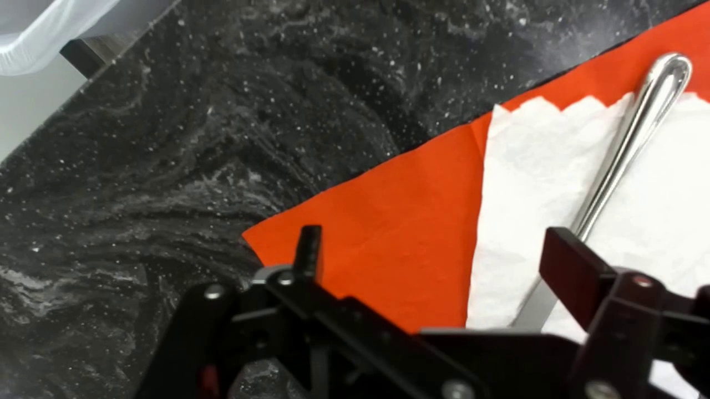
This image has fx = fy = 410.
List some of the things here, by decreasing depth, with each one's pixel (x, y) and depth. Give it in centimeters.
1. orange cloth napkin: [399, 235], 22.0 cm
2. white paper napkin: [542, 160], 21.1 cm
3. silver butter knife: [668, 77], 19.8 cm

